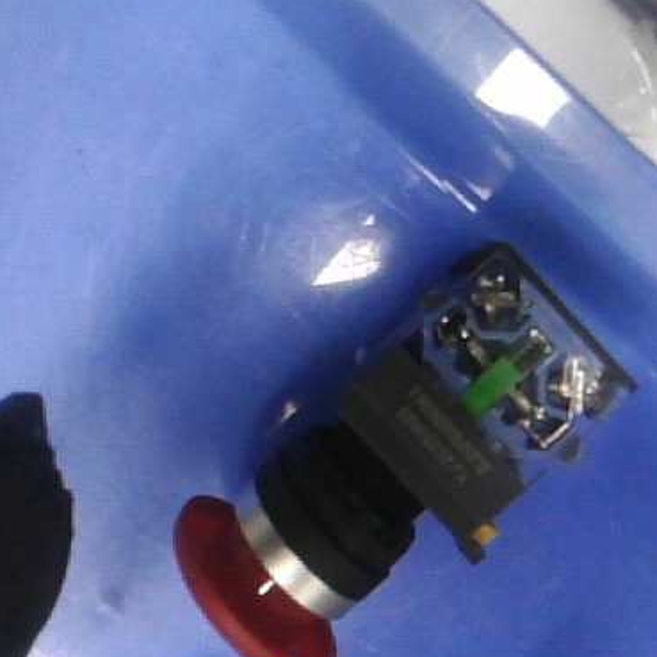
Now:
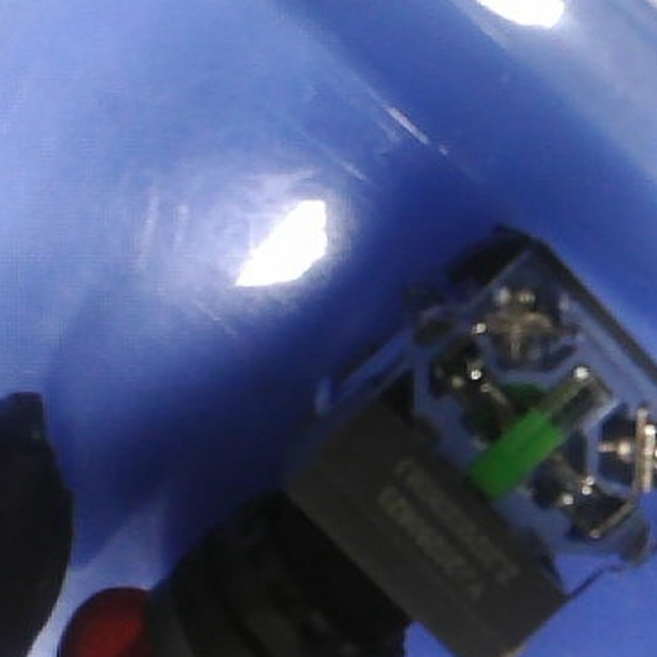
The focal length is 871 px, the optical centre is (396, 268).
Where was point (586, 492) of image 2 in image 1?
[539, 417]
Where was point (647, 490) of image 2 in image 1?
[579, 414]
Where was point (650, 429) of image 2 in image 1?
[581, 373]
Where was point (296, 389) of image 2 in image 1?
[342, 358]
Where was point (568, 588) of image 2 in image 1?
[525, 480]
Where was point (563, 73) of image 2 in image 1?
[522, 137]
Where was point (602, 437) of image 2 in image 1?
[549, 377]
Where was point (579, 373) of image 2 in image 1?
[533, 332]
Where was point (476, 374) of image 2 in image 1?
[465, 334]
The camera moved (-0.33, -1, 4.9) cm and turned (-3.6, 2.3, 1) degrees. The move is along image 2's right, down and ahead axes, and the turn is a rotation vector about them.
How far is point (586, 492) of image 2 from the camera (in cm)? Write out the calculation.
Same point in image 1: (539, 417)
Lens distortion: small
Corrected for the turn = (539, 417) rotated by (3.6, -2.3, -1) degrees = (504, 358)
Disparity in y = 358 - 492 = -134 px
Pixels from centre = 358 - 268 = 90 px
Depth = (focal length * move down - pixels from centre * move ahead) / disparity = (871 * (-1) - 90 * 4.9) / (-134) = (-871 - 441) / (-134) = -1312 / (-134) = 9.8 cm
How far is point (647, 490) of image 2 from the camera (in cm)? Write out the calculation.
Same point in image 1: (579, 414)
Lens distortion: small
Corrected for the turn = (579, 414) rotated by (3.6, -2.3, -1) degrees = (543, 355)
Disparity in y = 355 - 490 = -135 px
Pixels from centre = 355 - 268 = 87 px
Depth = (focal length * move down - pixels from centre * move ahead) / disparity = (871 * (-1) - 87 * 4.9) / (-135) = (-871 - 426.3) / (-135) = -1297.3 / (-135) = 9.6 cm
